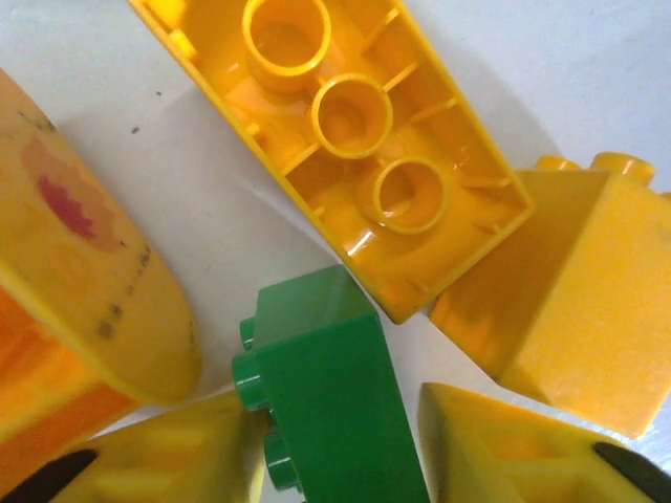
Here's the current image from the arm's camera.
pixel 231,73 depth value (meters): 0.068
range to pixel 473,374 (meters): 0.100
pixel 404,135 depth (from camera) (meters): 0.071
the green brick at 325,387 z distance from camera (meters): 0.064
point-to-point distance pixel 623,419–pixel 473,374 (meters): 0.034
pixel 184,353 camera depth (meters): 0.074
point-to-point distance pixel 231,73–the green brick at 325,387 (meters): 0.053
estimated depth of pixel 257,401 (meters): 0.066
